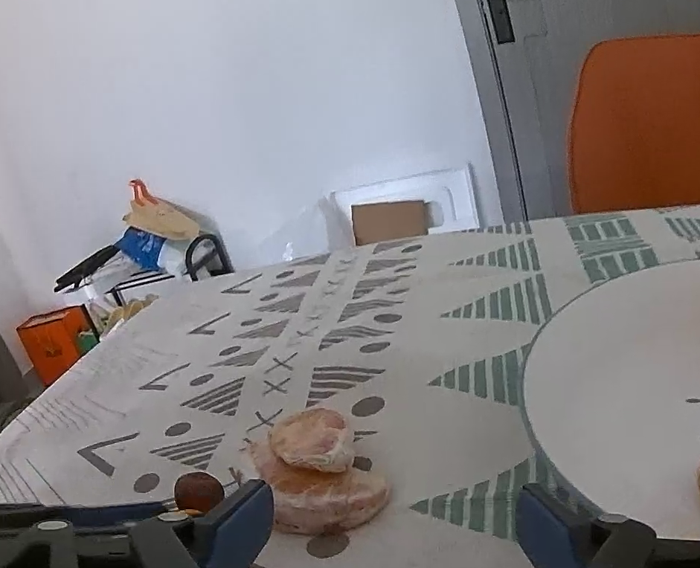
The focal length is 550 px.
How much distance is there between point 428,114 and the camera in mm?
1626

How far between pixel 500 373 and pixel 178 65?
1.839 metres

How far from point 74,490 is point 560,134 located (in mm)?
1561

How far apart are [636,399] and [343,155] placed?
161.5 centimetres

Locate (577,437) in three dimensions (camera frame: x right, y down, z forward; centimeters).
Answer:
(8.7, 5.7, 19.3)

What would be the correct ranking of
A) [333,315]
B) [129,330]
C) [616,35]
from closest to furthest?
[333,315] → [129,330] → [616,35]

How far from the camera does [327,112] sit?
67.42 inches

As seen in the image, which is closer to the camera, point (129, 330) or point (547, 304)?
point (547, 304)

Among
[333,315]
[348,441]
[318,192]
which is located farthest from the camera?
[318,192]

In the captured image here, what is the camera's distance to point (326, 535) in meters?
0.215

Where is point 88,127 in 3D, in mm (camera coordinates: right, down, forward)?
(-1035, -644, 1971)

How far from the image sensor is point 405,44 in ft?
5.100

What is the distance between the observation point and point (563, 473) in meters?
0.159

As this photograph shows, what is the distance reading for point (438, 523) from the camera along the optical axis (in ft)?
0.669

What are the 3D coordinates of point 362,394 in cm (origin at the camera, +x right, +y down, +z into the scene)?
(0.7, 6.1, 30.4)

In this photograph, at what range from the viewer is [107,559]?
0.077 m

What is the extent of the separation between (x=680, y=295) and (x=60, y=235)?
2.464 metres

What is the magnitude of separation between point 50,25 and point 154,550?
2388mm

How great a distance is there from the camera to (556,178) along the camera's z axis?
157.6 cm

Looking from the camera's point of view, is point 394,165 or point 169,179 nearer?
point 394,165

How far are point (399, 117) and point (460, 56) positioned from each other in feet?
0.880

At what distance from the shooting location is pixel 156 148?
6.345 ft

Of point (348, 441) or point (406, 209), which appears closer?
point (348, 441)
